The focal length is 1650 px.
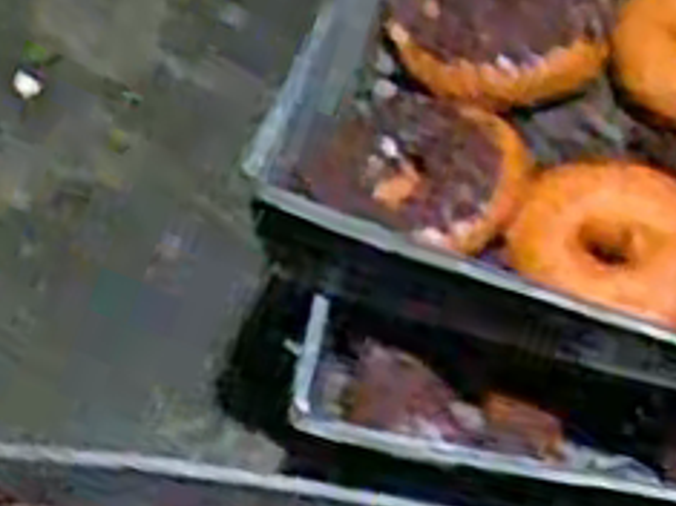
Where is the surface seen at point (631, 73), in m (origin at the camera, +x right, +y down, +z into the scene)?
(0.143, -0.088, 0.803)

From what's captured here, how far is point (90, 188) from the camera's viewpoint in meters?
1.098

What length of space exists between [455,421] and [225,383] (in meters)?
0.233

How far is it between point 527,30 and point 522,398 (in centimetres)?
18.3

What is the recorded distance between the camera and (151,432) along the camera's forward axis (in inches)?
40.00

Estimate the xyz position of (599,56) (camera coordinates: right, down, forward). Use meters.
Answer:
(0.126, -0.095, 0.796)

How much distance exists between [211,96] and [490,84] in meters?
0.364

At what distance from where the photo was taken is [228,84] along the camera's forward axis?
114.1 cm

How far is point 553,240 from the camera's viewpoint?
0.722m

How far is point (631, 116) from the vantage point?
2.636 feet

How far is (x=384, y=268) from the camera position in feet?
2.347

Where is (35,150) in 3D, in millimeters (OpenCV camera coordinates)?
(-200, -67, 1115)

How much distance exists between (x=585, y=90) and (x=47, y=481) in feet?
1.032

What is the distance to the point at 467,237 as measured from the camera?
72.8cm

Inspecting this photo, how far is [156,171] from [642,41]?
398 millimetres

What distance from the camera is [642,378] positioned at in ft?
2.312

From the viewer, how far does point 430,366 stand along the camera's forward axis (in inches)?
30.19

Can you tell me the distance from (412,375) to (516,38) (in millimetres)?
171
